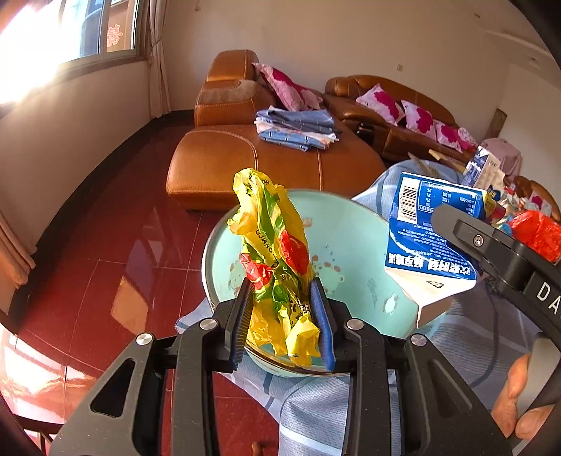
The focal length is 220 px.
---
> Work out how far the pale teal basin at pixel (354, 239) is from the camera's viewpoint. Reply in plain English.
It's about 28.7 cm away.
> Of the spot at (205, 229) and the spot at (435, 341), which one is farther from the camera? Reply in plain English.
I think the spot at (205, 229).
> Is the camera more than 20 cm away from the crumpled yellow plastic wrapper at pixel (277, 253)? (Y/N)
N
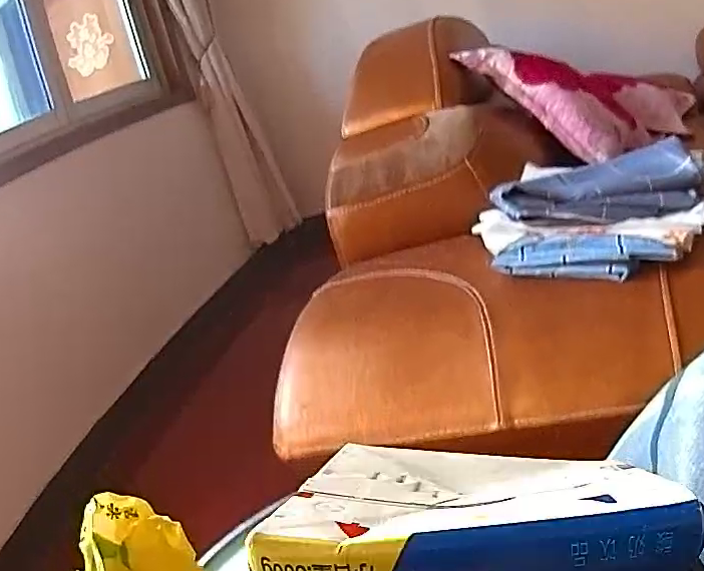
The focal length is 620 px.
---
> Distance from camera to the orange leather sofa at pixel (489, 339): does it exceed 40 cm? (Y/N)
Y
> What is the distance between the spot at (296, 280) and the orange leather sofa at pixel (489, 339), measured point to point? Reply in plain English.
Estimated: 173.2 cm.
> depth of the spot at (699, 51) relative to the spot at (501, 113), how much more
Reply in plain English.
Just about 71.7 cm.
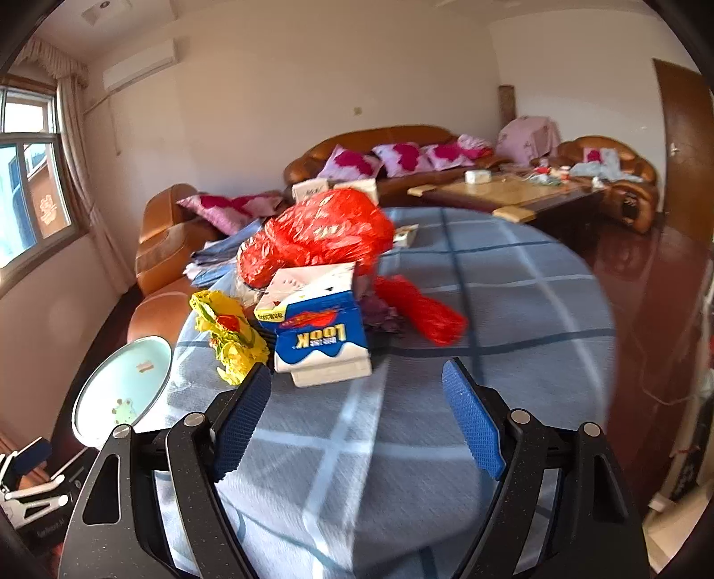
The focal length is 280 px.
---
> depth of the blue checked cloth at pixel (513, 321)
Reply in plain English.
Depth: 23.8 cm.
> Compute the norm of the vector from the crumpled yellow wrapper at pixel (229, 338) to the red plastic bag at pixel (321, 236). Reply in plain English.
Approximately 12.1 cm.
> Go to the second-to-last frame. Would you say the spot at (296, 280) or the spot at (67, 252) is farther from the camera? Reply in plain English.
The spot at (296, 280), I'd say.
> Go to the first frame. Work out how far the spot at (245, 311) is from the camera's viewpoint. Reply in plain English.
That's 8.8 cm.
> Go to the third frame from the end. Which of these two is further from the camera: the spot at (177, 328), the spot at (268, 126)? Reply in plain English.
The farther one is the spot at (268, 126).
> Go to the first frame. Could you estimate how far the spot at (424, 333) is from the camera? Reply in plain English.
The depth is 16.2 cm.
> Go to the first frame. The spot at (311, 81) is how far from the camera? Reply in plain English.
Approximately 208.0 cm.
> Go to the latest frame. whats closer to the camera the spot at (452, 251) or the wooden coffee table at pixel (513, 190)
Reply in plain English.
The spot at (452, 251) is closest.
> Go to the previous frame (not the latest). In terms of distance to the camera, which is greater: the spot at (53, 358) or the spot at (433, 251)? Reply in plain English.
Farther: the spot at (53, 358)
